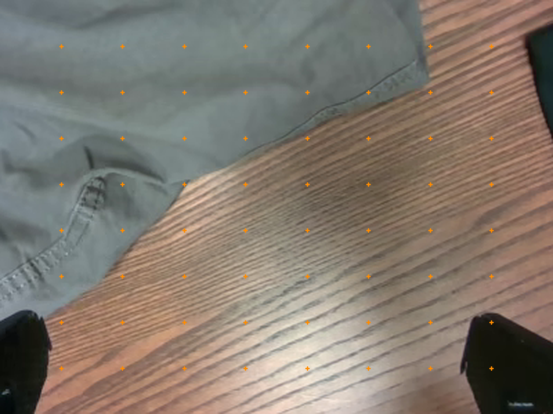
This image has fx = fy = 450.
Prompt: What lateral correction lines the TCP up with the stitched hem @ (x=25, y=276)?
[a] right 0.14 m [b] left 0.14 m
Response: [b] left 0.14 m

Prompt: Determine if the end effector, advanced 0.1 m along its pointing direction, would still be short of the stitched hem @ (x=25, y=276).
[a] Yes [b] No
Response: [a] Yes

